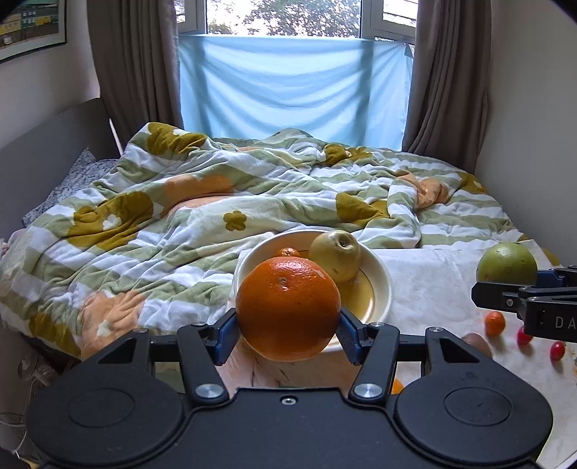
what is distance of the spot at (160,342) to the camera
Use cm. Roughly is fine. 9
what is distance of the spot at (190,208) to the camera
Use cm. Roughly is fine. 76
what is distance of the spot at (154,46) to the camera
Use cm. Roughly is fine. 90
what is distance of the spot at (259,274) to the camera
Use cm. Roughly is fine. 13
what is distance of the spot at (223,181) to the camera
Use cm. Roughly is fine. 85
